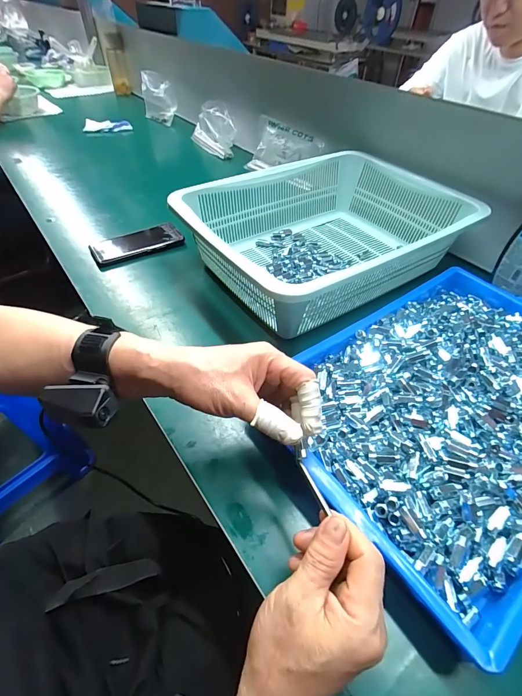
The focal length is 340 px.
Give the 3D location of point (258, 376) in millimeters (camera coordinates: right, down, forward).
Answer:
(-2, 24, 288)

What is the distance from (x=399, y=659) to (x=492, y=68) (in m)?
1.341

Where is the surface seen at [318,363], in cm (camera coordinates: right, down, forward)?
(7.1, 2.0, 42.5)

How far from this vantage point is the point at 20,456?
114.0 centimetres

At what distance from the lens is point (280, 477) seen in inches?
14.40

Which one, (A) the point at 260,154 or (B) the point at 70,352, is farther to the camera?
(A) the point at 260,154

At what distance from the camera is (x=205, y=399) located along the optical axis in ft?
0.905

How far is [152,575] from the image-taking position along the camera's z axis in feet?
1.293

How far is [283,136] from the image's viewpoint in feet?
2.731

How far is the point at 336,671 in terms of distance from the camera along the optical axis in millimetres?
204

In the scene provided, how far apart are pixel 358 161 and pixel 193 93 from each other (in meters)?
0.863

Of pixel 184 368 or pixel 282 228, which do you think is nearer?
pixel 184 368

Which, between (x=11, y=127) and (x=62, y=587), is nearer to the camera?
(x=62, y=587)

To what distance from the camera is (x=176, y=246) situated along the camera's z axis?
65.2 centimetres

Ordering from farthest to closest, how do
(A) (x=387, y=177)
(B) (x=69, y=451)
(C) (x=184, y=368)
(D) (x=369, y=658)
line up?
(B) (x=69, y=451) > (A) (x=387, y=177) > (C) (x=184, y=368) > (D) (x=369, y=658)

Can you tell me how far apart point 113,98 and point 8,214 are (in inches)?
27.23

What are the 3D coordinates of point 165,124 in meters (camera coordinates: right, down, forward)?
(-0.328, -0.763, 1.175)

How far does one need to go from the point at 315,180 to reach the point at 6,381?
0.617 meters

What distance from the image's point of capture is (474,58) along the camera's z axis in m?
0.974

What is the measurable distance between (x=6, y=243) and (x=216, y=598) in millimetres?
1350

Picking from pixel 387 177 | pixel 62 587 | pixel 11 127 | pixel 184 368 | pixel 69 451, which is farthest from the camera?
pixel 11 127

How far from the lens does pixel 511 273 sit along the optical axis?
0.541 m

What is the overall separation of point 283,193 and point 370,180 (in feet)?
0.585
